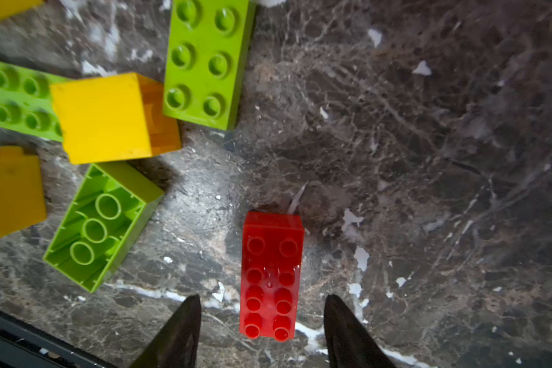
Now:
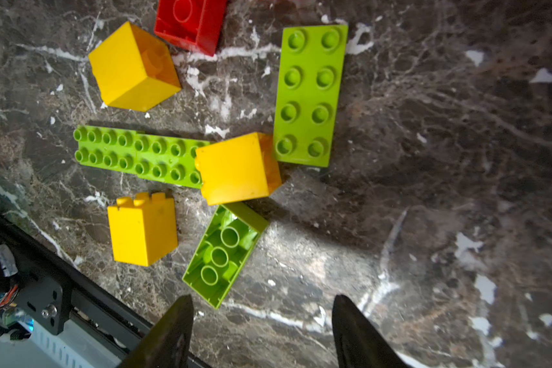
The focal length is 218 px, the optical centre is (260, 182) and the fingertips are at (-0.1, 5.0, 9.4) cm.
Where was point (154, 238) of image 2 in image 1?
out of view
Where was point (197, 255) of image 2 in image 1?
[63, 229]
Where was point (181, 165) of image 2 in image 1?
[44, 110]
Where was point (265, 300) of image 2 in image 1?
[160, 278]
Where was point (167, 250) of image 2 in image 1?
[28, 223]
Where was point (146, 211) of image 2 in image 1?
out of view
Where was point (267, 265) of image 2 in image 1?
[163, 240]
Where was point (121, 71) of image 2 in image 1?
out of view
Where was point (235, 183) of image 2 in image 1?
[108, 138]
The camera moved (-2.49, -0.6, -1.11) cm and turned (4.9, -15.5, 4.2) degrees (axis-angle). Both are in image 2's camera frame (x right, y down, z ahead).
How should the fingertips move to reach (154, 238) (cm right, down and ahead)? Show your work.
In image 1: out of view, so can't triangulate
Depth ≈ 15.5 cm
Right of the camera ≈ -7.6 cm
Down from the camera ≈ 3.7 cm
From the fingertips = (right, down, depth) − fingertips = (-7.6, 3.7, 15.5) − (-0.1, 5.0, 9.4) = (-7.5, -1.3, 6.1) cm
Between the fingers? no
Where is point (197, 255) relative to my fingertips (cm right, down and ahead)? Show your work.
In image 1: (63, 229)
Lens distortion: small
Corrected for the turn = (63, 229) rotated by (-4.9, 15.5, -4.2) degrees = (152, 249)
Shift in x = 152 − 197 = -45 px
Pixels from centre = 152 − 260 = -108 px
Depth = (focal length × move right − pixels from centre × move ahead) ÷ shift = (218 × (-2.49) − (-108) × (-1.11)) ÷ (-45) = (-542.82 − 119.88) ÷ (-45) = -662.7 ÷ (-45) = 14.7 cm
Right of the camera ≈ -4.3 cm
Down from the camera ≈ 4.6 cm
From the fingertips = (right, down, depth) − fingertips = (-4.3, 4.6, 14.7) − (-0.1, 5.0, 9.4) = (-4.2, -0.4, 5.3) cm
Between the fingers? no
